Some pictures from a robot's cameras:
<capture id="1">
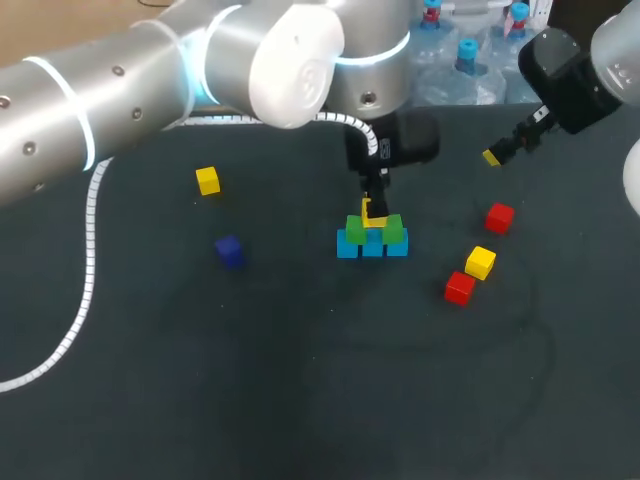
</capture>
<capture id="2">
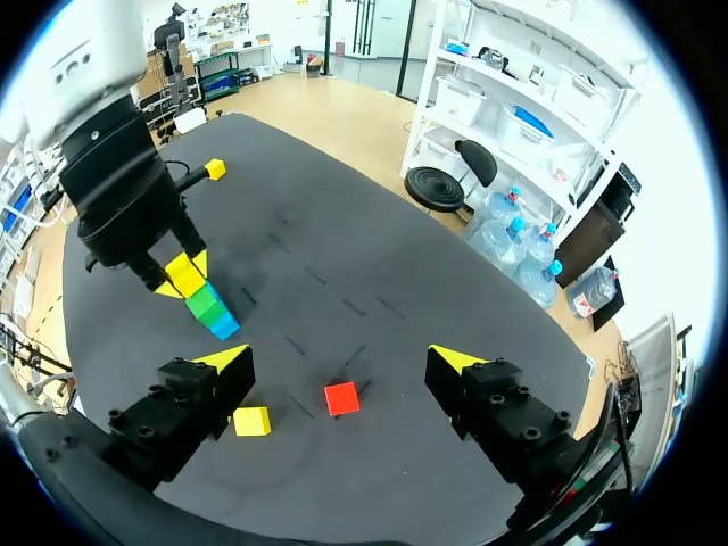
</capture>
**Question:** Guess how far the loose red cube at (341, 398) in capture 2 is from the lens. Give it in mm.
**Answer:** about 208 mm

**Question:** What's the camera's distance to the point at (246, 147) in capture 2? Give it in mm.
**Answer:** about 484 mm

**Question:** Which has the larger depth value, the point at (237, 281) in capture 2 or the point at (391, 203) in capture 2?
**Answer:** the point at (391, 203) in capture 2

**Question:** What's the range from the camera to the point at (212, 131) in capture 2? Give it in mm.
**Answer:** about 536 mm

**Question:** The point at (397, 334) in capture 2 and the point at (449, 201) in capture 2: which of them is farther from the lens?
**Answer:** the point at (449, 201) in capture 2

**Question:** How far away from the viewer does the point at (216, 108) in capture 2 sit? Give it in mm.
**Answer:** about 2328 mm

